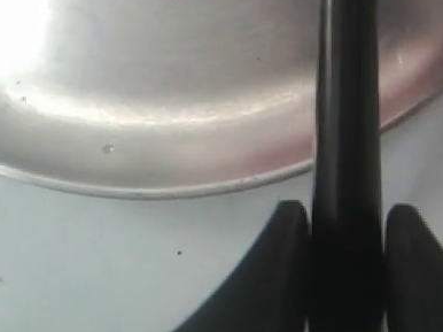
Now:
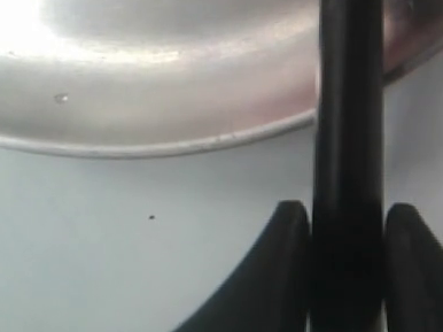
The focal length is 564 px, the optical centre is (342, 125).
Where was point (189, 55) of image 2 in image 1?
[217, 112]
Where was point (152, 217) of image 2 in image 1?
[179, 253]
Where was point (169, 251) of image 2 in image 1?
[194, 284]
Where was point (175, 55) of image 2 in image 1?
[205, 112]
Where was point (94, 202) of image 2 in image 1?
[129, 241]
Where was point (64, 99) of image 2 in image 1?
[111, 150]
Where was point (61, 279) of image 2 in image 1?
[96, 312]
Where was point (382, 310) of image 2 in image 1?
[384, 321]
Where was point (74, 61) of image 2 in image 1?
[119, 118]
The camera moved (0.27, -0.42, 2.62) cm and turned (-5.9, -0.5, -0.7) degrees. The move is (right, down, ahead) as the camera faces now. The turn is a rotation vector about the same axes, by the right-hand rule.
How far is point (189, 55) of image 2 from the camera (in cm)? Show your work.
Same point in image 1: (217, 112)
Lens distortion: small
Without the rotation = (217, 112) rotated by (5.9, 0.5, 0.7) degrees = (222, 52)
Disparity in x = 222 - 189 = 33 px
Pixels from centre = 222 - 342 = -120 px
Depth = (focal length * move right - pixels from centre * move ahead) / disparity = (564 * 0.27 - (-120) * 2.62) / 33 = (152.28 - (-314.4)) / 33 = 466.68 / 33 = 14.1 cm
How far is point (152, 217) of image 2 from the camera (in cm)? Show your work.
Same point in image 1: (179, 253)
Lens distortion: small
Without the rotation = (179, 253) rotated by (5.9, 0.5, 0.7) degrees = (186, 191)
Disparity in x = 186 - 152 = 34 px
Pixels from centre = 186 - 342 = -156 px
Depth = (focal length * move right - pixels from centre * move ahead) / disparity = (564 * 0.27 - (-156) * 2.62) / 34 = (152.28 - (-408.72)) / 34 = 561 / 34 = 16.5 cm
